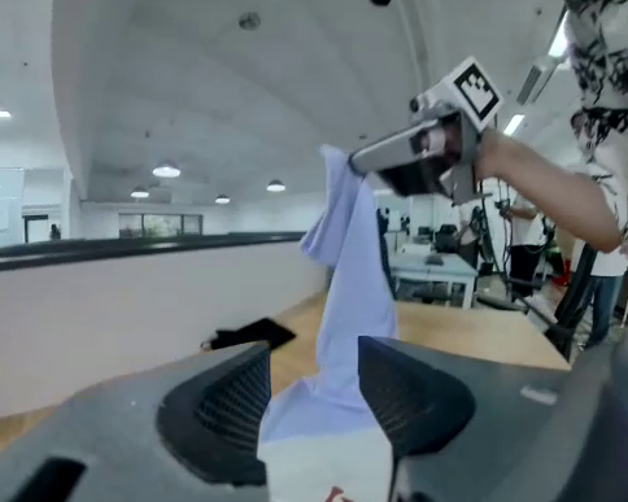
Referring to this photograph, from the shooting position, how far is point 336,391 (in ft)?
0.836

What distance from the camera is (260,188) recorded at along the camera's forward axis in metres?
6.280

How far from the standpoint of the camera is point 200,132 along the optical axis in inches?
144.28

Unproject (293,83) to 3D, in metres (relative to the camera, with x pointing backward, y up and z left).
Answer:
(-2.730, 2.882, 0.334)

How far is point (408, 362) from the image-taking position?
0.065 metres

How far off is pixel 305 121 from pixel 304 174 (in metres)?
1.924

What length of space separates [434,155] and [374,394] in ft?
0.711

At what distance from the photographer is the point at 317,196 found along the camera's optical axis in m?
6.056

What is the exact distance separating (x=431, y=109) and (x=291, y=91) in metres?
3.925

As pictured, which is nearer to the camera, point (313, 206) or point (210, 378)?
point (210, 378)

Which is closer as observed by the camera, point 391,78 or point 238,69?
point 238,69

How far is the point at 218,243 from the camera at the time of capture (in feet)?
1.408

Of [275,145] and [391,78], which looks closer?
[391,78]

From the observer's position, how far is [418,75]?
2.151m

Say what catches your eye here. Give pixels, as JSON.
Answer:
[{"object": "shirt", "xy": [314, 475]}]

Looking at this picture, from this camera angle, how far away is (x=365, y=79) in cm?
262.9

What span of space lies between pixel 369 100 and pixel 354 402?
14.589 ft

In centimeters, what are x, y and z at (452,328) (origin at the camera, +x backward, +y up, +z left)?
(-47.5, -22.4, -39.4)
